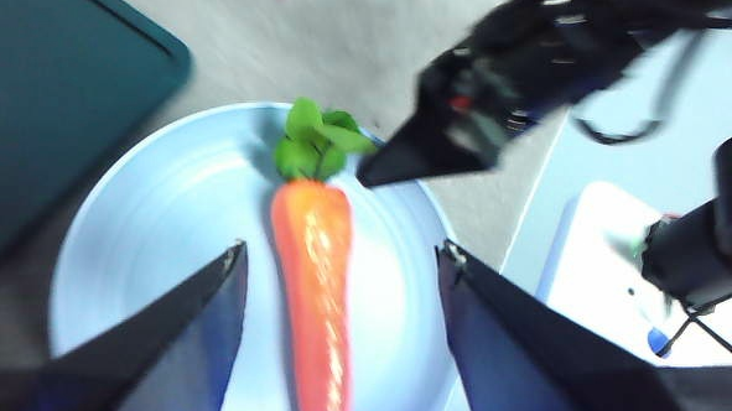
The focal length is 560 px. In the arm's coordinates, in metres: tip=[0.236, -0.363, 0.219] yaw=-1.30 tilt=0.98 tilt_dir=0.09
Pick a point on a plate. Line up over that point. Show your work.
Plate: pixel (193, 188)
Where the gripper would land: (246, 408)
Gap right in the image ≈ -0.044 m
Gap up in the image ≈ 0.119 m
Image right, in the arm's axes = (cos(yaw), sin(yaw)) = (cos(-1.30), sin(-1.30)) = (0.267, -0.964)
Image up, in the arm's axes = (-sin(yaw), cos(yaw)) = (0.964, 0.267)
Move = gap right × image right + gap up × image up = -0.044 × (0.267, -0.964) + 0.119 × (0.964, 0.267) = (0.103, 0.074) m
New position = tip + move = (0.236, -0.363) + (0.103, 0.074) = (0.339, -0.289) m
Length of the move = √(0.103² + 0.074²) = 0.127 m
Lined up before the move (within 0.02 m)? 0.127 ≥ 0.02, so no
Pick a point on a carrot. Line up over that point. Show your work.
Carrot: pixel (312, 214)
Where the gripper would land: (246, 408)
Gap right in the image ≈ 0.021 m
Gap up in the image ≈ 0.088 m
Image right, in the arm's axes = (cos(yaw), sin(yaw)) = (cos(-1.30), sin(-1.30)) = (0.267, -0.964)
Image up, in the arm's axes = (-sin(yaw), cos(yaw)) = (0.964, 0.267)
Move = gap right × image right + gap up × image up = 0.021 × (0.267, -0.964) + 0.088 × (0.964, 0.267) = (0.090, 0.003) m
New position = tip + move = (0.236, -0.363) + (0.090, 0.003) = (0.326, -0.360) m
Length of the move = √(0.090² + 0.003²) = 0.090 m
Lined up before the move (within 0.02 m)? 0.090 ≥ 0.02, so no
